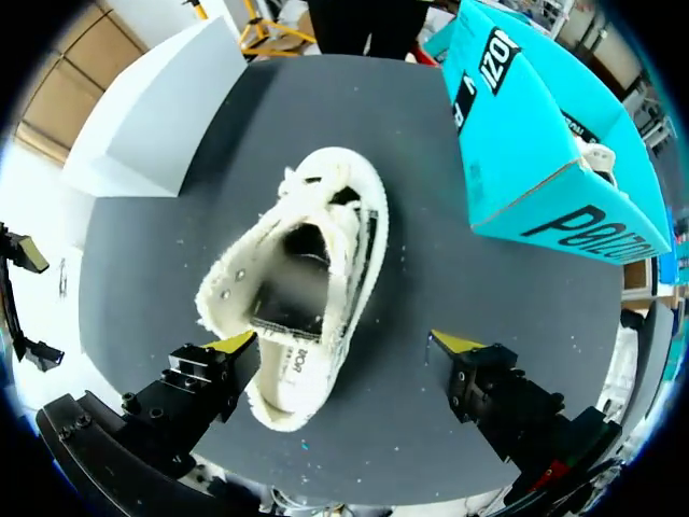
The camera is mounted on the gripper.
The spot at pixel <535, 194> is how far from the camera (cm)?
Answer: 10.9 centimetres.
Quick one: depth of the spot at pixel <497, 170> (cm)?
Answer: 15.0 centimetres.
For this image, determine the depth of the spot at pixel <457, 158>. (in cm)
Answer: 23.0 centimetres.
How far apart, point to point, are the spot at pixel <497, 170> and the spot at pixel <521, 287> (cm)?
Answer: 13.9 centimetres.
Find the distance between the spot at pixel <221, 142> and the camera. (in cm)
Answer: 26.0 centimetres.
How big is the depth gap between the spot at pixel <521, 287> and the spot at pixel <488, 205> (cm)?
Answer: 2.8 centimetres.
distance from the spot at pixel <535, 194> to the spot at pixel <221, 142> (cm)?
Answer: 35.8 centimetres.
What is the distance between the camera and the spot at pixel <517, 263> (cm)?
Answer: 20.5 centimetres.
